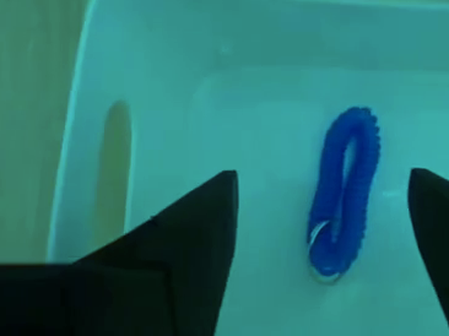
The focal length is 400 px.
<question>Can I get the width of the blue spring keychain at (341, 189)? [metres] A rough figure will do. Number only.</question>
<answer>0.02</answer>
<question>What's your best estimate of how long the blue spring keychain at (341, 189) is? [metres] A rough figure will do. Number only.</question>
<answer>0.07</answer>
